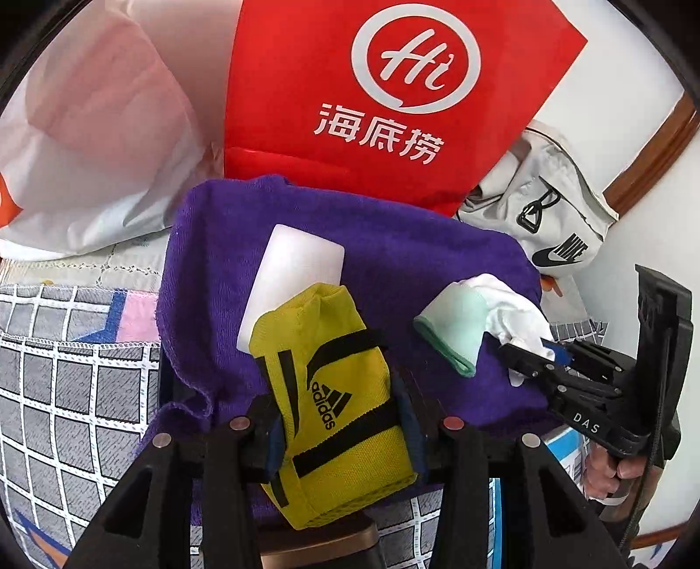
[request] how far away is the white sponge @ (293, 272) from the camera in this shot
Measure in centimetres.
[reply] 15.2 cm
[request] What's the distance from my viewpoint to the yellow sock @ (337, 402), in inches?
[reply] 4.2 in
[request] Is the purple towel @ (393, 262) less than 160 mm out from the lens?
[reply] No
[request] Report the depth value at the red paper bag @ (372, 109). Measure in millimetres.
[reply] 146 mm
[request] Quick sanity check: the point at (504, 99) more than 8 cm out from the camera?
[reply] Yes
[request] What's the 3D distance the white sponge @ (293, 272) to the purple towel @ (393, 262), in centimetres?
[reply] 10.4 cm
